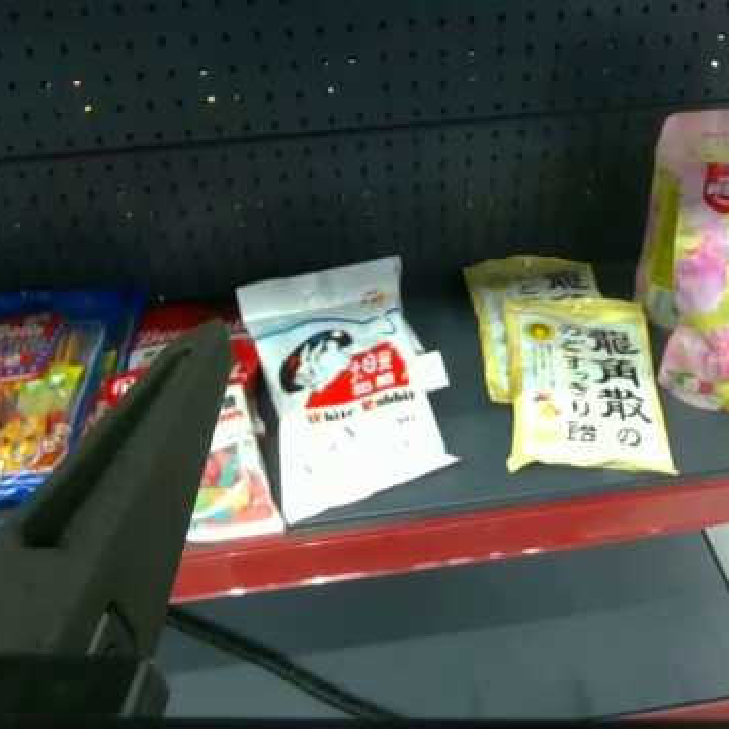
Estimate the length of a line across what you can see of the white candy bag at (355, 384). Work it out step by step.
Real span ≈ 13.2 cm
Endpoints: (276, 402), (434, 368)
Span in the image = √((434 - 276)² + (402 - 368)²) = 162 px
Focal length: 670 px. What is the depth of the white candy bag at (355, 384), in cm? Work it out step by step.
Depth = focal length × real span / span in the image = 670 × 13.2 / 162 = 54.6 cm
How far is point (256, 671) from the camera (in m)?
0.786
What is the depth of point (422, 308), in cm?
65.1
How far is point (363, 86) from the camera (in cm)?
55.0
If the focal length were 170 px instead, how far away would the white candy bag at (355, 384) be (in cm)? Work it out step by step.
Depth = focal length × real span / span in the image = 170 × 13.2 / 162 = 13.9 cm
